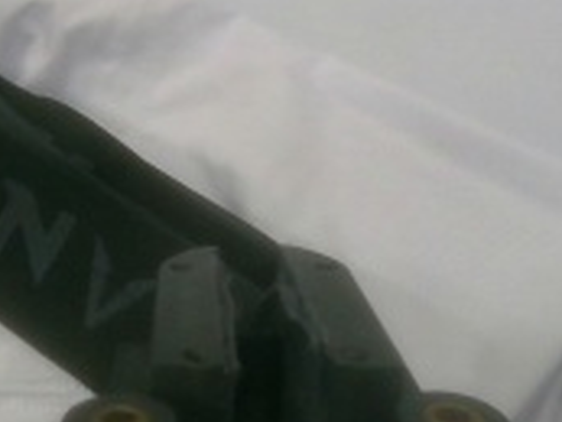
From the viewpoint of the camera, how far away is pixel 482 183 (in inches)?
8.08

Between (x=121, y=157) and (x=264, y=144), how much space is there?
81 millimetres

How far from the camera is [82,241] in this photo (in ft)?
0.410

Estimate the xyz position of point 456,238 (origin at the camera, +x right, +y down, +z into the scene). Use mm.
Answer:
(46, 8, 197)

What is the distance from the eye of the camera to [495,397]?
170 mm

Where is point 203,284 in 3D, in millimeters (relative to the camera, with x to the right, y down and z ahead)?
(-11, 10, 94)

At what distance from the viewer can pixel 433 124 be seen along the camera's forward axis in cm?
21.9

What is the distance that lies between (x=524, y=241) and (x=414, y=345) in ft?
0.136

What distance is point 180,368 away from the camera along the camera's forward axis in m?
0.074

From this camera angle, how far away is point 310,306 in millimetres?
90

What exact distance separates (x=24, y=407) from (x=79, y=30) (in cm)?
12.3

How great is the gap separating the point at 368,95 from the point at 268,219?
0.053 metres

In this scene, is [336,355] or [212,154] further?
[212,154]

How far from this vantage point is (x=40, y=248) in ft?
0.414

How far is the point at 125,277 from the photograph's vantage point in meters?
0.123

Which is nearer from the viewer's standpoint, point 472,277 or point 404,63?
point 472,277

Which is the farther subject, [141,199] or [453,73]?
[453,73]

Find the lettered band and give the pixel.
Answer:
(21, 232)
